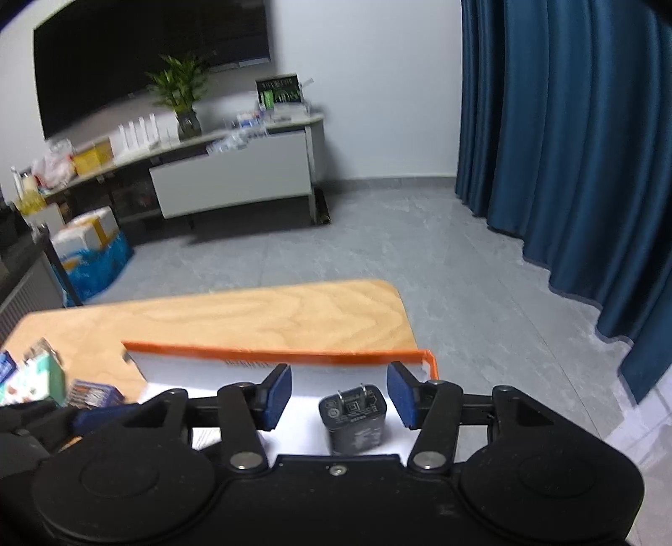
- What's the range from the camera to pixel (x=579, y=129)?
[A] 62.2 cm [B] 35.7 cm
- A
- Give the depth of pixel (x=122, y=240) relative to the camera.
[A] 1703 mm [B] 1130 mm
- B
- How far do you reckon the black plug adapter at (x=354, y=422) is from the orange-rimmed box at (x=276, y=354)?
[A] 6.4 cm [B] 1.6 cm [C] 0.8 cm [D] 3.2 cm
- A
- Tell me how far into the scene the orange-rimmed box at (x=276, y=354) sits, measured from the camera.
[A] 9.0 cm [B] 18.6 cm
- B
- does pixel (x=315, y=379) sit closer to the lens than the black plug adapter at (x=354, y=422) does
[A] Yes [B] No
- B
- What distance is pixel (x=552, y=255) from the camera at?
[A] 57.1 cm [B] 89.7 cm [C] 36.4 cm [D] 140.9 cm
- B
